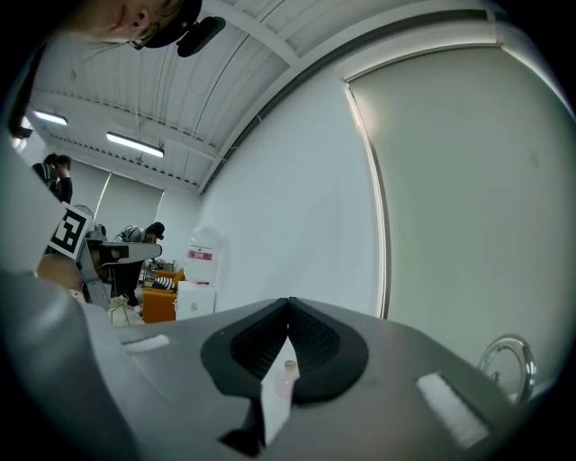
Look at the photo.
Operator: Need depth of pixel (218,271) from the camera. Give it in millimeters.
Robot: 1010 millimeters
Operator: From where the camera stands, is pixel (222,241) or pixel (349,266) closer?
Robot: pixel (349,266)
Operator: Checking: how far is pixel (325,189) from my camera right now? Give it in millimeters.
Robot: 467 millimeters
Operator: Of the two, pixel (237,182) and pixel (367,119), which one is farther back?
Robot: pixel (237,182)
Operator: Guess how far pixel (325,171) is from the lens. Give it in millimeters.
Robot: 484 millimeters
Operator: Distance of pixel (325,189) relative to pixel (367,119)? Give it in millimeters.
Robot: 482 millimeters
